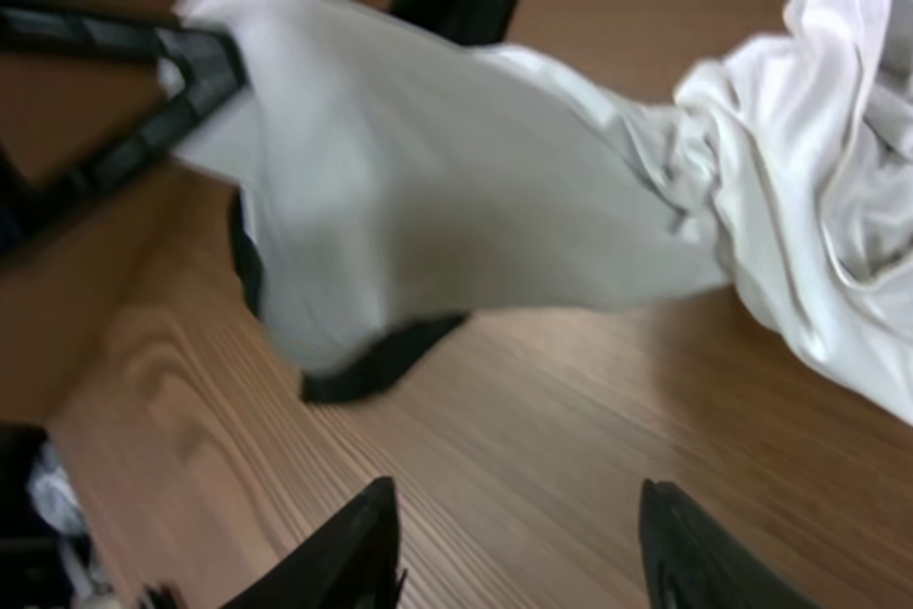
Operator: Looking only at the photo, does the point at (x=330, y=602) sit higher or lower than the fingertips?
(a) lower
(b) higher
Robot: a
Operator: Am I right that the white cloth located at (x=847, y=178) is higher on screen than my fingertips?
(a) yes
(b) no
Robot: a
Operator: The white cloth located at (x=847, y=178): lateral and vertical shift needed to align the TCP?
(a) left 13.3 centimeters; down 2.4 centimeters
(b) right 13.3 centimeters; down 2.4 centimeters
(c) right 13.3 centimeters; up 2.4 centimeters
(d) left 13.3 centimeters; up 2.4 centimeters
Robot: c
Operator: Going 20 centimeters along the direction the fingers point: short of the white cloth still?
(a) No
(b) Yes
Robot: a
